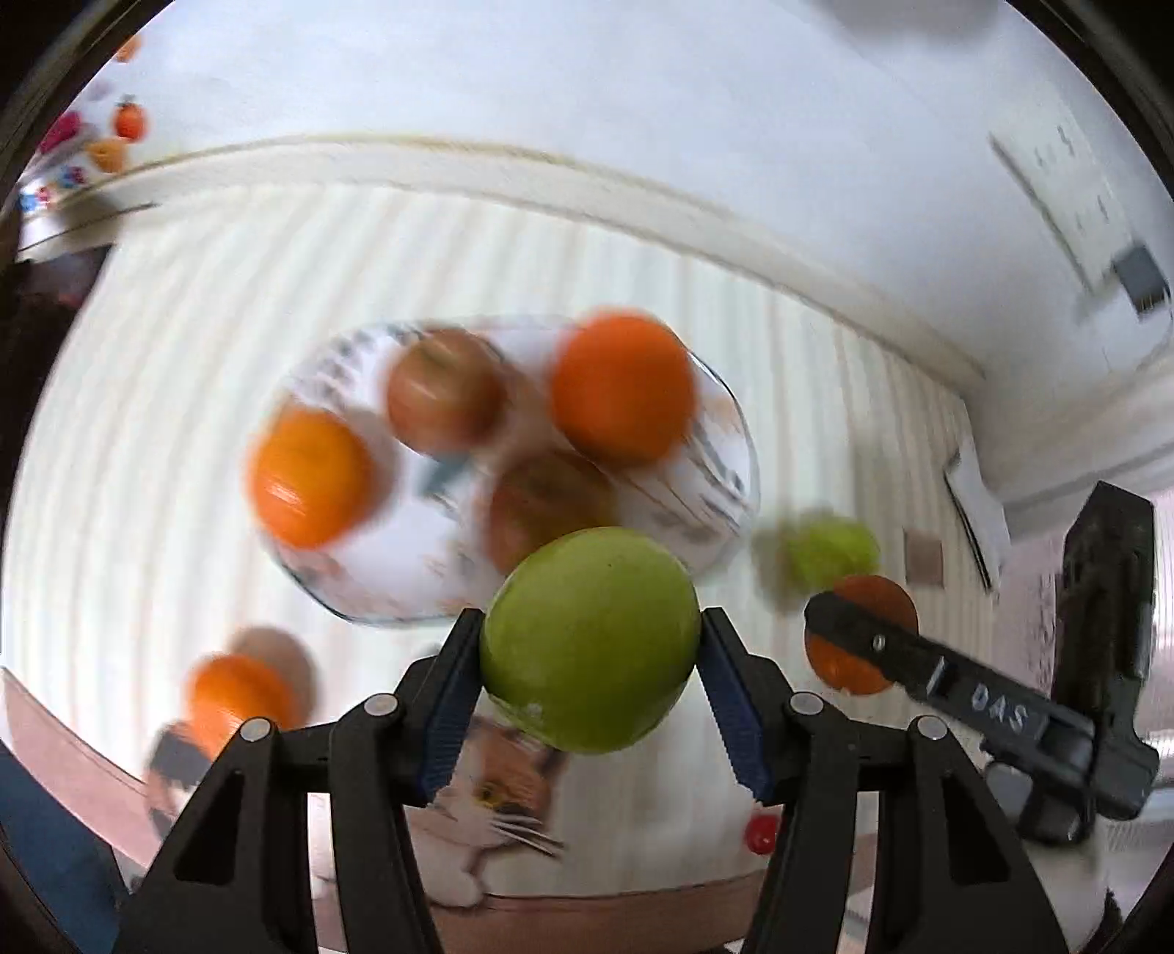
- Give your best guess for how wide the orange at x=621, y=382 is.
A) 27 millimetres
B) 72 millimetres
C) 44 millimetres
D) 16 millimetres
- B) 72 millimetres
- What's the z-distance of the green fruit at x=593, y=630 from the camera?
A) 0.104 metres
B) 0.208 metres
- A) 0.104 metres
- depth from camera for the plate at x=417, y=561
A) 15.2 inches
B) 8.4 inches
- B) 8.4 inches
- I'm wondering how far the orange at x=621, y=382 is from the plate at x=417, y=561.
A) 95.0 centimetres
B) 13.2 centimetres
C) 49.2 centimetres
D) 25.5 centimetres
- B) 13.2 centimetres
